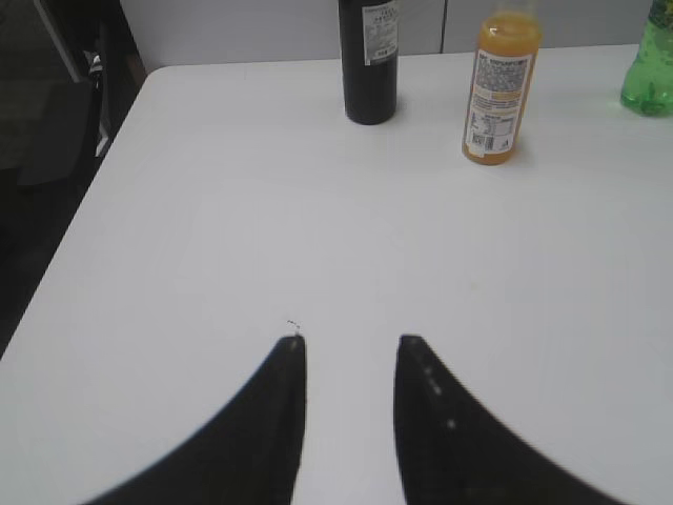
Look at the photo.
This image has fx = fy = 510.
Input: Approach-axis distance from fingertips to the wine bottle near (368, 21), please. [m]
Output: 0.425 metres.
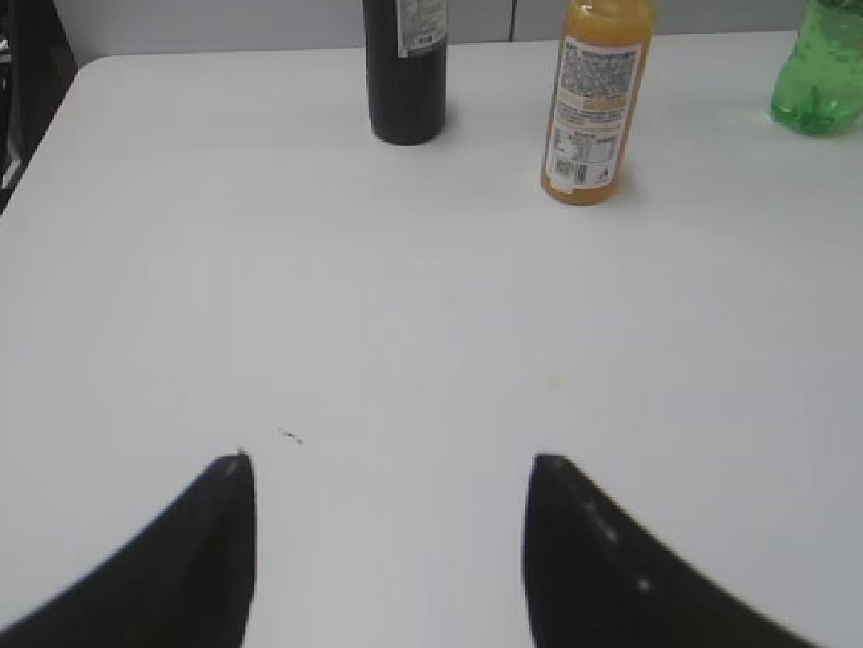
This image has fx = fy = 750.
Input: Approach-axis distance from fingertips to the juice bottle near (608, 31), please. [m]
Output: 0.348 metres.
